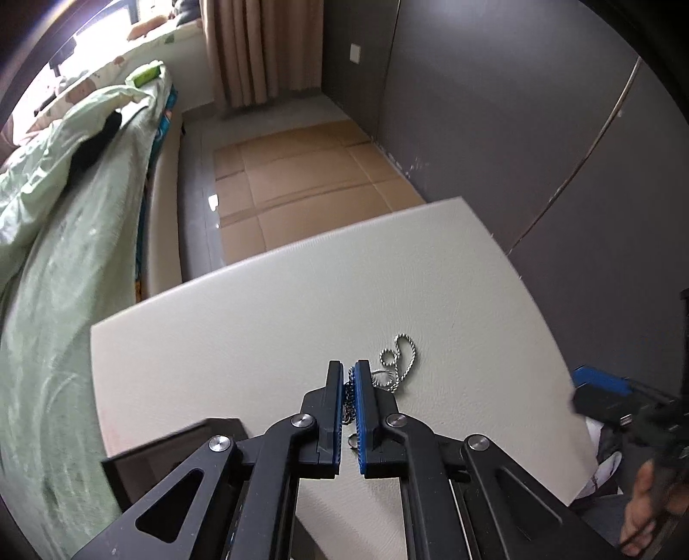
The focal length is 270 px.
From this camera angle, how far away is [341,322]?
0.673ft

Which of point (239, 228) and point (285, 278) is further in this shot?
point (239, 228)

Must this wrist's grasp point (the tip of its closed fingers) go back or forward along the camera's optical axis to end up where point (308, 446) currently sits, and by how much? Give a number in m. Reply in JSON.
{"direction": "back", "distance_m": 0.056}

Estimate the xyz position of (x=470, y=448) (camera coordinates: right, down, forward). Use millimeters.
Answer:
(37, 44, 64)

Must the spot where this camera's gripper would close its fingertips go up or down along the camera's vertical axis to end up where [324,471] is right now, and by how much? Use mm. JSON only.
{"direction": "down", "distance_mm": 18}

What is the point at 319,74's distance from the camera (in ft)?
3.497

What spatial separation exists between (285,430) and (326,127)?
1.289 metres

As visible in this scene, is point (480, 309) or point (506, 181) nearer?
point (480, 309)

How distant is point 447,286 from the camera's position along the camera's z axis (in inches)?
8.76

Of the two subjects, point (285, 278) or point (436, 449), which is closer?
point (436, 449)

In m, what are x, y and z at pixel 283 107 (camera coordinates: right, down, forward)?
(-0.337, -1.035, 1.131)

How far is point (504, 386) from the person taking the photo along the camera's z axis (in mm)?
188

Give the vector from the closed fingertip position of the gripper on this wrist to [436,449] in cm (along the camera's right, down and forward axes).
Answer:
(2.7, 1.0, -6.3)

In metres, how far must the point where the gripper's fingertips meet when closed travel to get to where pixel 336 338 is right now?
0.070

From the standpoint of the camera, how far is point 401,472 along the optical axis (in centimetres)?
6.8

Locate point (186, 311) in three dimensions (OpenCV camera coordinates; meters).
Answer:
(-0.137, 0.010, 0.198)

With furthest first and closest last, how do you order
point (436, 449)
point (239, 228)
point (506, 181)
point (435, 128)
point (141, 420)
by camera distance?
point (239, 228)
point (435, 128)
point (506, 181)
point (141, 420)
point (436, 449)

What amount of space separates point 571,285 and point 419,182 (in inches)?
24.10

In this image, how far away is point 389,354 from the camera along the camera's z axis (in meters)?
0.197

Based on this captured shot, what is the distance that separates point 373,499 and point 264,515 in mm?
150

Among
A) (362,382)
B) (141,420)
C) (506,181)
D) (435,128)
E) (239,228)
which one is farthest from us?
(239,228)

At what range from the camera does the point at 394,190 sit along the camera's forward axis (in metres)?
0.872

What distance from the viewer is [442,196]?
764 millimetres

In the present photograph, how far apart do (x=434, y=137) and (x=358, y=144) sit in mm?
416

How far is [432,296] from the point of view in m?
0.218

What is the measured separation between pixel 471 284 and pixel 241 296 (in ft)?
0.664

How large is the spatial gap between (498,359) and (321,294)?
161 millimetres
